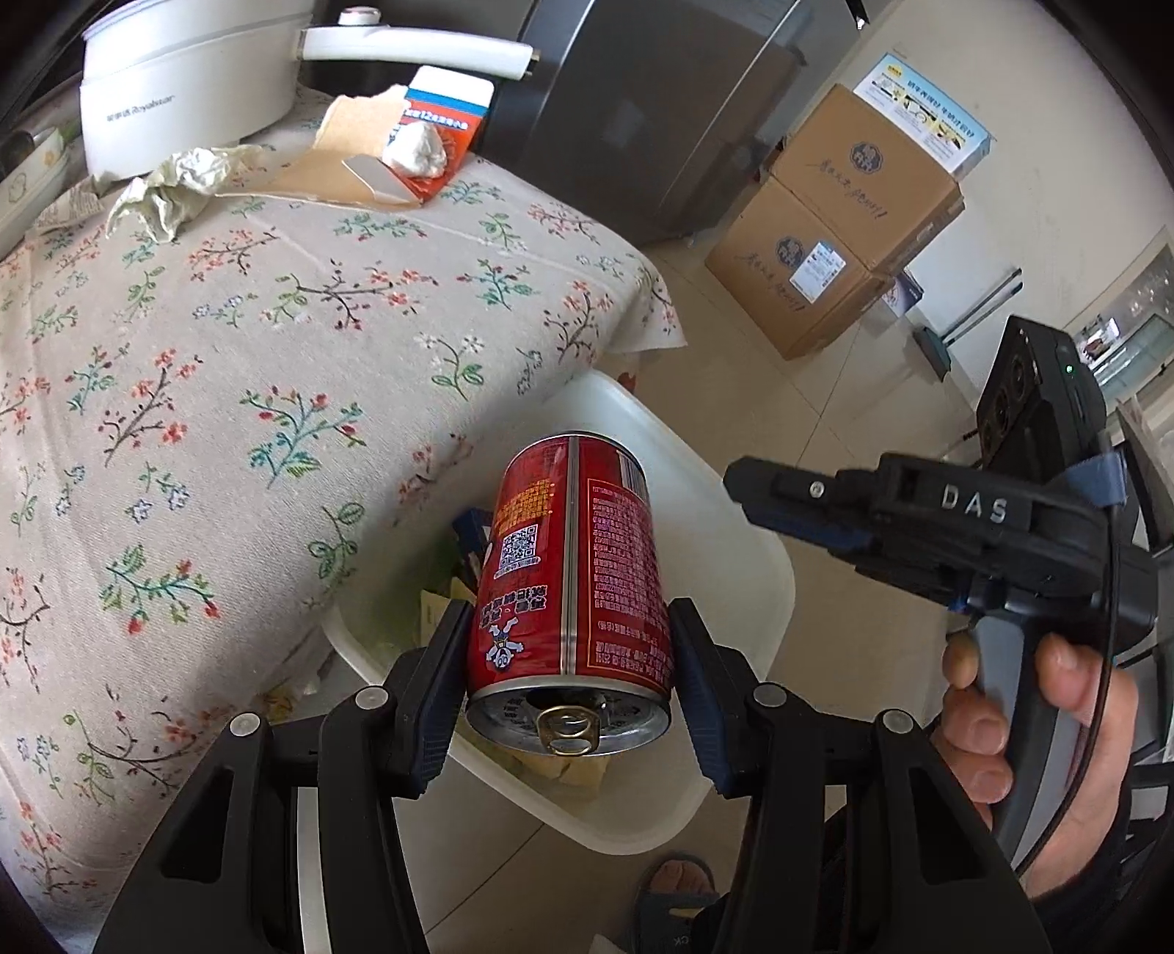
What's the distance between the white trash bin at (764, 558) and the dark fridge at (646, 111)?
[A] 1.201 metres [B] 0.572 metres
B
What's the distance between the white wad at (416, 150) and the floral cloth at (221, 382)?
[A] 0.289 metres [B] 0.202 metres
B
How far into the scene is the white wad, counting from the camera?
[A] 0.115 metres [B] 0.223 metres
B
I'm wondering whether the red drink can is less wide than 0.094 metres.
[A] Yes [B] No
A
